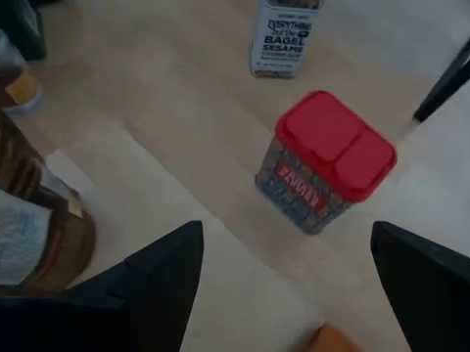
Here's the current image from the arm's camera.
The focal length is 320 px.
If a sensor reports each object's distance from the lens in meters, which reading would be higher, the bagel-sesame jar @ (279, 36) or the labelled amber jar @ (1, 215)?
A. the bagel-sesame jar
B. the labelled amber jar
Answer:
A
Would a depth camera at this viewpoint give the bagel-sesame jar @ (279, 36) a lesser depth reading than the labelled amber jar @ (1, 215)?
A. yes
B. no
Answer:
B
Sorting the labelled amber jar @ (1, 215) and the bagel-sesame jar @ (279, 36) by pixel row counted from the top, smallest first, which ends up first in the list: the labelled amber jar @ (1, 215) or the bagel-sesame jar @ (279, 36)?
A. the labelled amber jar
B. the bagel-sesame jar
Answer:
B
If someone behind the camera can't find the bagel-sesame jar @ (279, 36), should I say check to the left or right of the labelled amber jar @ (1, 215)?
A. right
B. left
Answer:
A
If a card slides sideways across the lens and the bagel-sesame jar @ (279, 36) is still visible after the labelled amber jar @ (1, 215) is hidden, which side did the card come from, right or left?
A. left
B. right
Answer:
A
